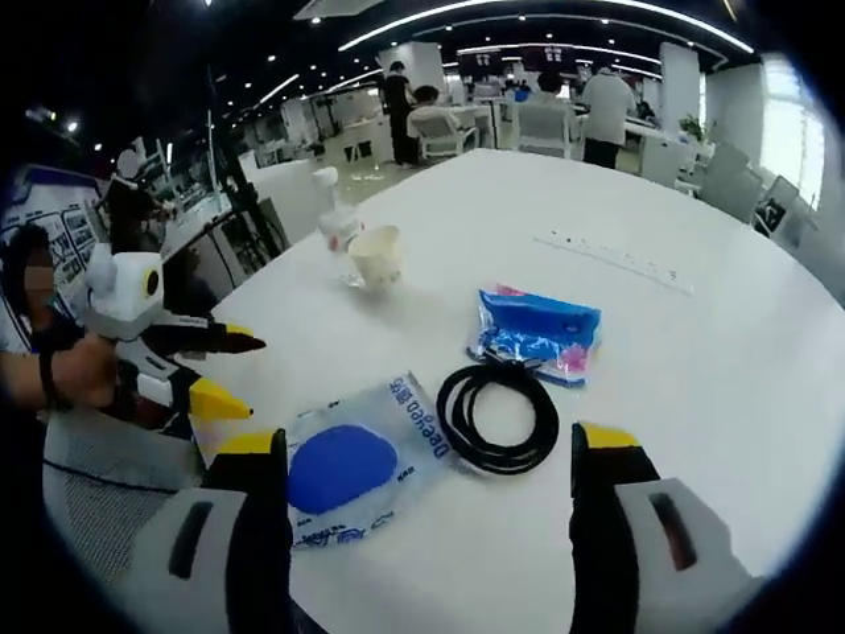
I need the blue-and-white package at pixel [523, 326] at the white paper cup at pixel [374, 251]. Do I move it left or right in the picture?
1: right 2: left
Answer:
2
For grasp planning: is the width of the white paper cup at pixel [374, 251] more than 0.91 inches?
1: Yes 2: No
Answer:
1
